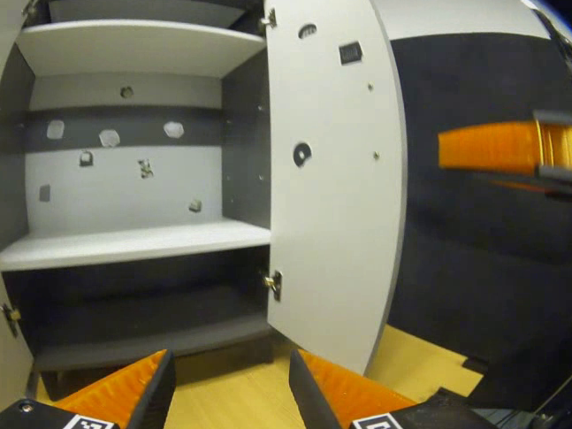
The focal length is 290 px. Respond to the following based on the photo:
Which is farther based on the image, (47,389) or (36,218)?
(36,218)

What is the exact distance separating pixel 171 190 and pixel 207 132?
0.636 feet

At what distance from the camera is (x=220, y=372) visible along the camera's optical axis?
485 millimetres

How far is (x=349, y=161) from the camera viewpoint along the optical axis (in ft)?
1.124

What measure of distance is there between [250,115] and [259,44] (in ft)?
0.594

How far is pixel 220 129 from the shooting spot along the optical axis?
0.692 m

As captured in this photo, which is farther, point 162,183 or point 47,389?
point 162,183

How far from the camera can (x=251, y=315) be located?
0.540 meters

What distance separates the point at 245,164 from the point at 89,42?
450 mm

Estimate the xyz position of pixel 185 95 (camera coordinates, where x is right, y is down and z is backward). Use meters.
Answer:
(-0.238, -0.346, -0.624)

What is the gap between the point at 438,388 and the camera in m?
0.429

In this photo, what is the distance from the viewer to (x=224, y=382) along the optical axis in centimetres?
45.6

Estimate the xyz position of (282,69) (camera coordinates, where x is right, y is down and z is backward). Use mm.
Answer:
(6, -284, -431)

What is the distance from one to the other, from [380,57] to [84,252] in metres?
0.493

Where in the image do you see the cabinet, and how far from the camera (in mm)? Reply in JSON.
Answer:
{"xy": [128, 177], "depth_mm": 576}

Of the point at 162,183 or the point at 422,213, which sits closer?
the point at 162,183

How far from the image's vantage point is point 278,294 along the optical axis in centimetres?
48.1

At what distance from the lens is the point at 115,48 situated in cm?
40.2
